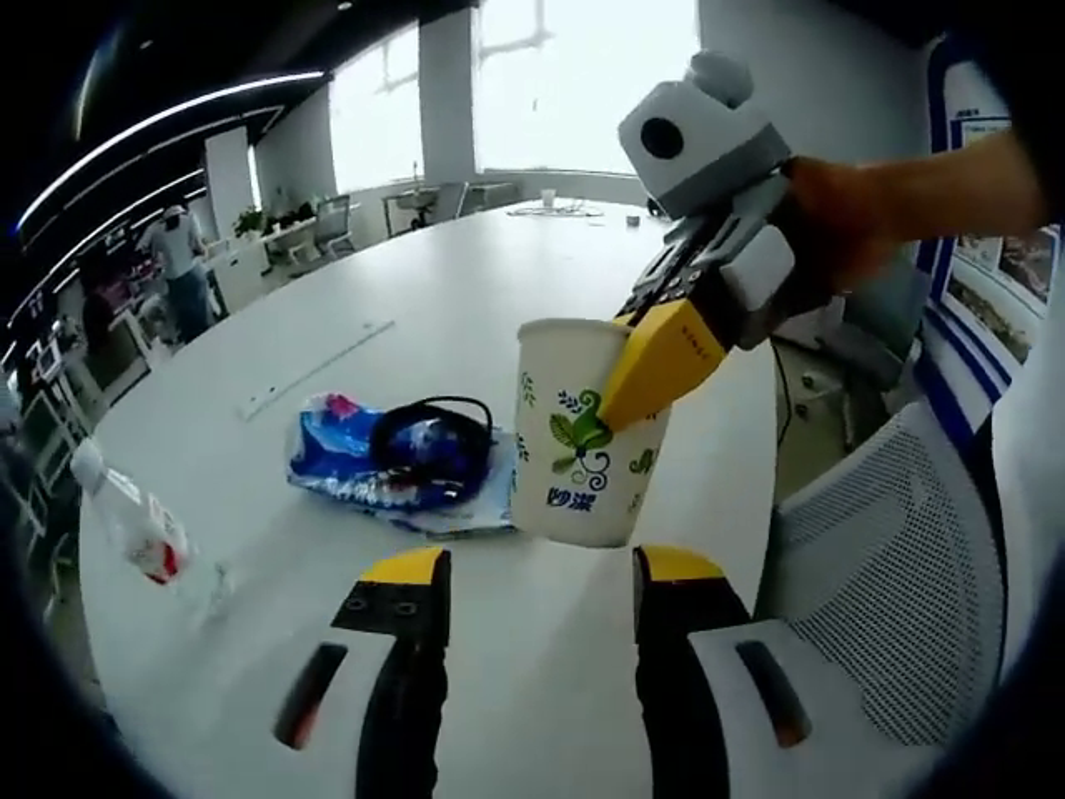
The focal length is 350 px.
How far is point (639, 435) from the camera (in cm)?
12.2
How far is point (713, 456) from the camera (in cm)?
30.0
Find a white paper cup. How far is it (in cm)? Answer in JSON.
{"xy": [583, 478], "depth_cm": 11.9}
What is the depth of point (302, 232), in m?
2.551
